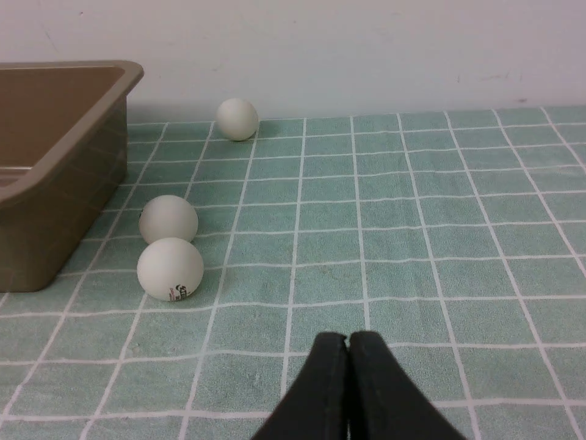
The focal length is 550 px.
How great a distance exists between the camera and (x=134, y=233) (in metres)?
0.422

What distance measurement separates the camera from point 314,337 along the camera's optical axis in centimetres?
31.7

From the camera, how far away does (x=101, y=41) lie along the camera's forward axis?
1.777 feet

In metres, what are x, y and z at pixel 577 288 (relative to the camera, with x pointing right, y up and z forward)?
(0.171, -0.041, 0.324)

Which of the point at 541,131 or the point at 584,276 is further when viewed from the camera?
the point at 541,131

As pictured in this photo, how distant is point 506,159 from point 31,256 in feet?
1.182

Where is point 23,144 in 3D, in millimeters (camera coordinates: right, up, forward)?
(-236, 66, 507)

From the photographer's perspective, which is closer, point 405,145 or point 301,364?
point 301,364

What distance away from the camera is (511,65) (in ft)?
1.728

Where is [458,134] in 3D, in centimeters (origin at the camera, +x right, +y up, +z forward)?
(14.9, 7.8, 49.5)

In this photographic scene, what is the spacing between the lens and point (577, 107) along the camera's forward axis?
525mm

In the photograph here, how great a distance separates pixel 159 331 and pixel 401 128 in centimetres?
29.3

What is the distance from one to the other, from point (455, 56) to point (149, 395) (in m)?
0.409

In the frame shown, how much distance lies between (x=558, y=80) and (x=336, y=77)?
0.217 m

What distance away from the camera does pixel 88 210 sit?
415 millimetres

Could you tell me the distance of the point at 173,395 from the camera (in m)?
0.294

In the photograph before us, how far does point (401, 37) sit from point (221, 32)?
167 millimetres

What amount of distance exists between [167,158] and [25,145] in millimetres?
121

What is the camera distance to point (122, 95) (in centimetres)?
40.8

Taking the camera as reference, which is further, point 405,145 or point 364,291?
point 405,145

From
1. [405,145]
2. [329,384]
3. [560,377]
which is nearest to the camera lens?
[329,384]

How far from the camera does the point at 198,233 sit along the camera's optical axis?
0.414 meters

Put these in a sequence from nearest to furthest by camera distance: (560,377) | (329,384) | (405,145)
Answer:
(329,384)
(560,377)
(405,145)
